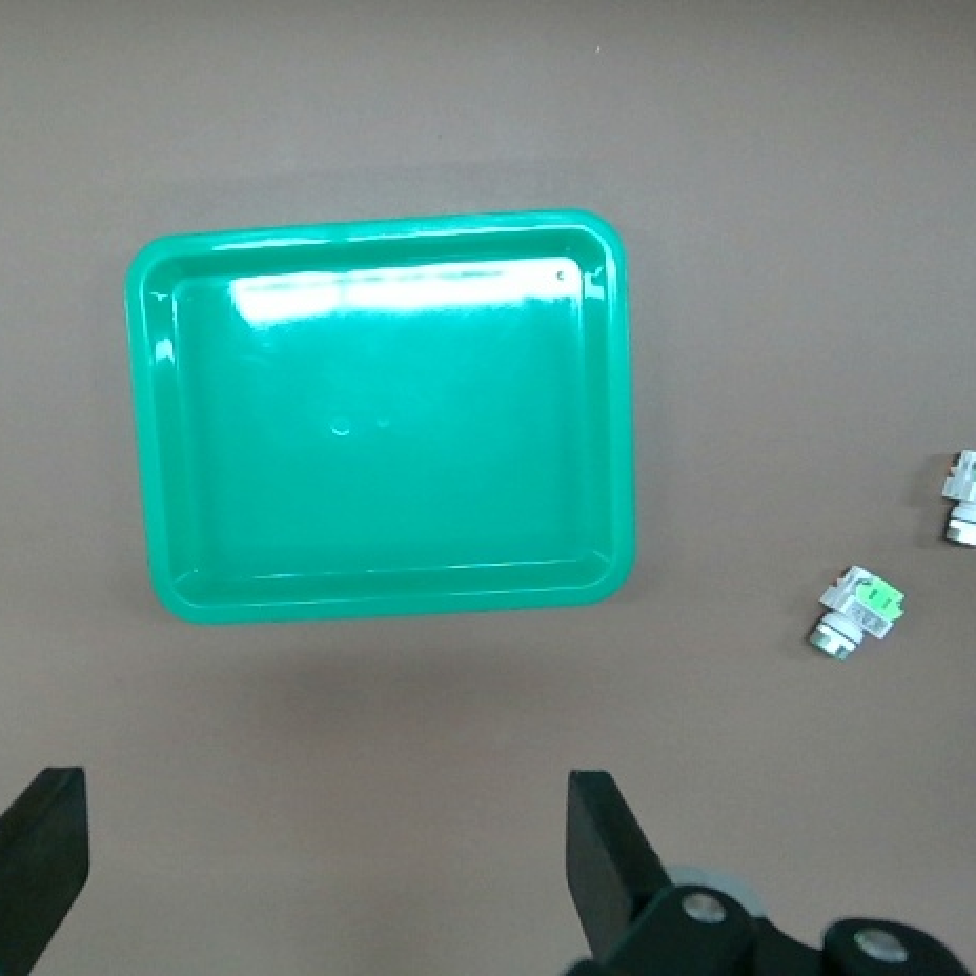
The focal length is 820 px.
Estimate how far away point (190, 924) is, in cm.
62.1
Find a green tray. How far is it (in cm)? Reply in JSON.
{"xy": [385, 407], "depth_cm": 57.5}
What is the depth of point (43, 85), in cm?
55.8
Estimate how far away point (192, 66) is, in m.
0.554
